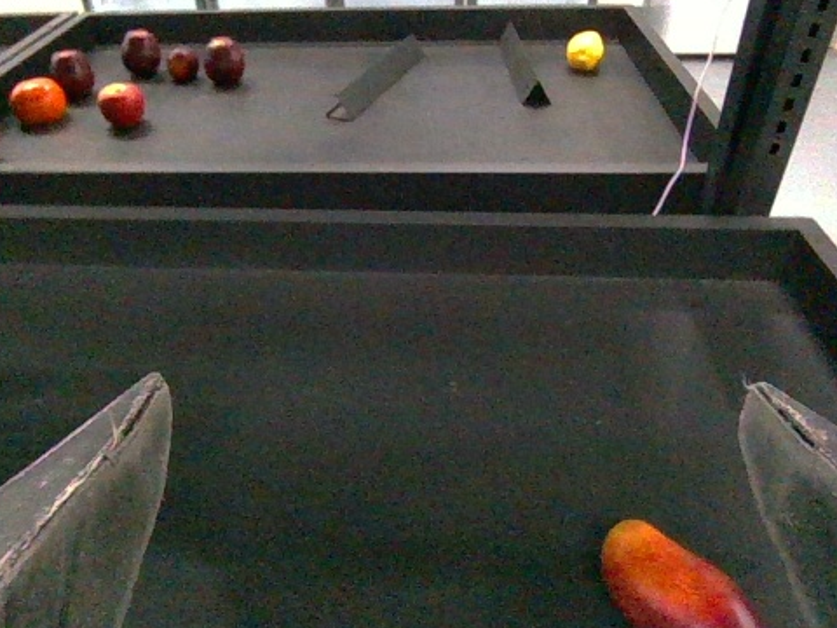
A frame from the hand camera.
(1) If this image were projected onto a thin translucent screen, which side of the apple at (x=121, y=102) would the elongated orange-red fruit at (x=679, y=599) seem to be on, right or left, to someone standing beside the projector?
Solution: Right
(2) If the apple got shoved toward the elongated orange-red fruit at (x=679, y=599), would it move to the right from the camera's view?
Solution: Yes
(3) If the image is read out row by row starting from the top, is the elongated orange-red fruit at (x=679, y=599) reached before the apple?
Solution: No
